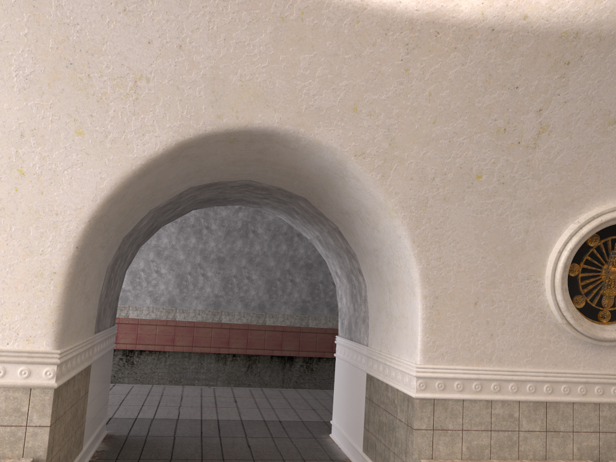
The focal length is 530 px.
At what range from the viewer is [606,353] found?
181 inches

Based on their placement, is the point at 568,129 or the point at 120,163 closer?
the point at 120,163

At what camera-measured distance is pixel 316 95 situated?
3593 mm

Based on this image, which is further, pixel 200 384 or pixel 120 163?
pixel 200 384

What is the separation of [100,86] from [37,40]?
1.39ft

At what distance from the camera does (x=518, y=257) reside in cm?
436

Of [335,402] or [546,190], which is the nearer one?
[546,190]

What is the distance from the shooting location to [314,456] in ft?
18.8

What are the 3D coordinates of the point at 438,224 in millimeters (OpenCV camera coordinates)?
(1022, -49, 4165)

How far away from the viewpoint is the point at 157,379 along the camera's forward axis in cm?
1168

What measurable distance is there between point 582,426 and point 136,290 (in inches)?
370

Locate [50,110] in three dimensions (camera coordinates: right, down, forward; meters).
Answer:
(-1.66, -0.77, 3.44)

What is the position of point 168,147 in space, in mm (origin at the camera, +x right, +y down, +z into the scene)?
(-954, -571, 3655)

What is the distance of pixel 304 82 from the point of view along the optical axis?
3527mm

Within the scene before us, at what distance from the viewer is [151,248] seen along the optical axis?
37.9 feet

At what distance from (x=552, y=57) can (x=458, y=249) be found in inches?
60.6

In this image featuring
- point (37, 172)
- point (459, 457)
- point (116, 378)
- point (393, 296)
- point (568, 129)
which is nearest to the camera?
point (37, 172)

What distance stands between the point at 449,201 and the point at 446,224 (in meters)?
0.19

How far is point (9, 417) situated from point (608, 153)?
476cm

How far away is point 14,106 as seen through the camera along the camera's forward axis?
3.40 meters

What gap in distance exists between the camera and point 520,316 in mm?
4433

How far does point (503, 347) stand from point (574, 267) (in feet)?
2.93

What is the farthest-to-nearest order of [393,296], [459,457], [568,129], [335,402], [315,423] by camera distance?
[315,423]
[335,402]
[393,296]
[459,457]
[568,129]
